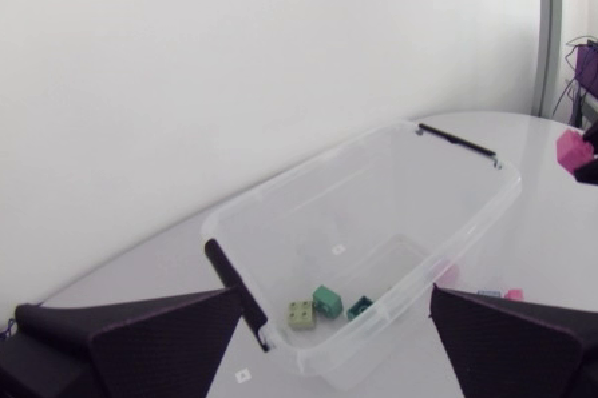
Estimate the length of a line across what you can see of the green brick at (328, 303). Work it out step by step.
Physical size ≈ 4.2 cm
Edges: (316, 290), (339, 314)
Apparent size = sqrt((339 - 316)^2 + (314 - 290)^2) = 33 px
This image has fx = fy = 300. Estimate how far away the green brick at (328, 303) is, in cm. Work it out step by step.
Depth = focal length * physical size / apparent size = 300 * 4.2 / 33 = 38.2 cm
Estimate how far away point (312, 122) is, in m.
0.640
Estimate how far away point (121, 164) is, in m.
0.458
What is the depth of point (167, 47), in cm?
39.8
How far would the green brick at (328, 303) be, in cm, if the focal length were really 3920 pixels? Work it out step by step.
Depth = focal length * physical size / apparent size = 3920 * 4.2 / 33 = 498.9 cm
